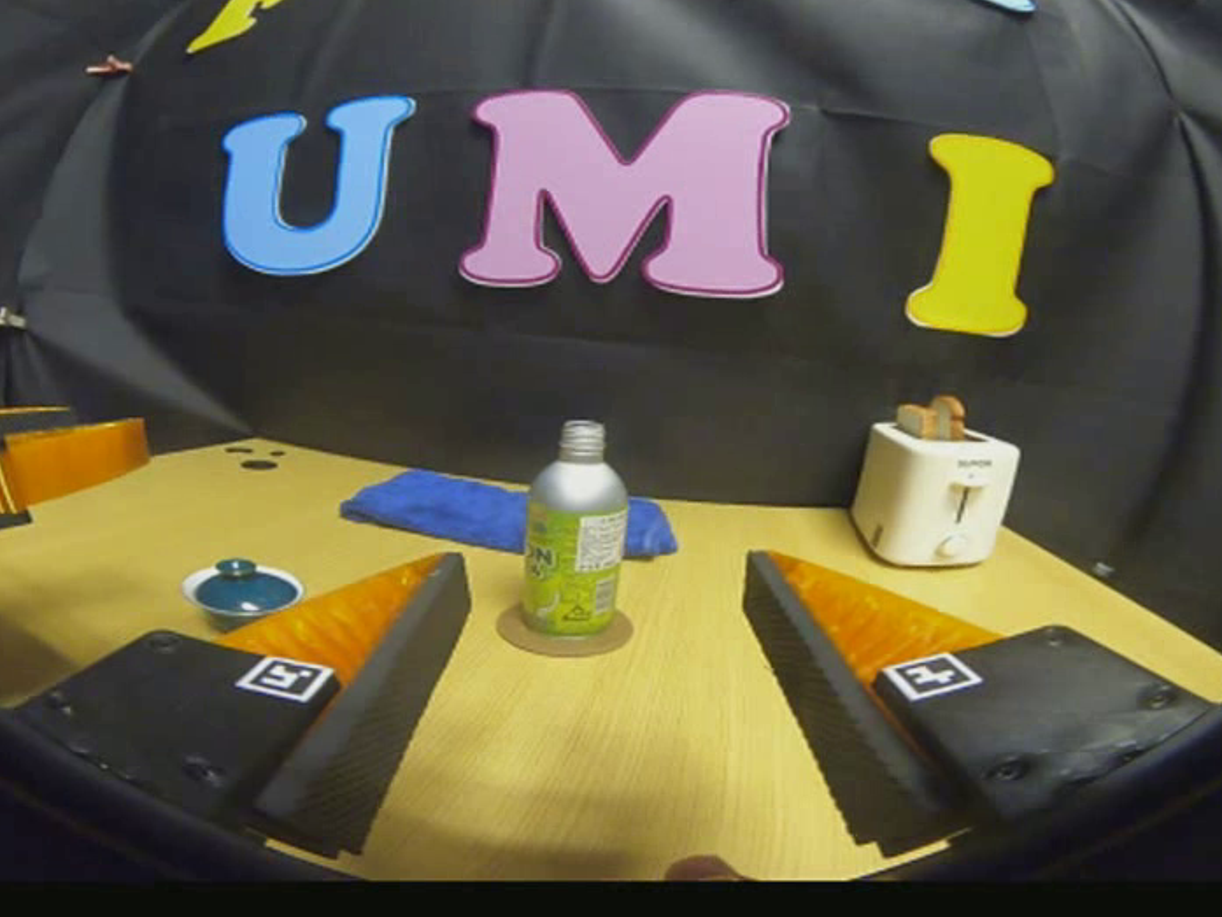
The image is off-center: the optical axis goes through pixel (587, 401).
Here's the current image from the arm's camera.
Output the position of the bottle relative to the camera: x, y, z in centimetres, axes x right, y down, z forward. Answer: (-0.7, 7.1, 34.1)
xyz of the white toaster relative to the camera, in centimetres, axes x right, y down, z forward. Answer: (33.2, 8.9, 47.9)
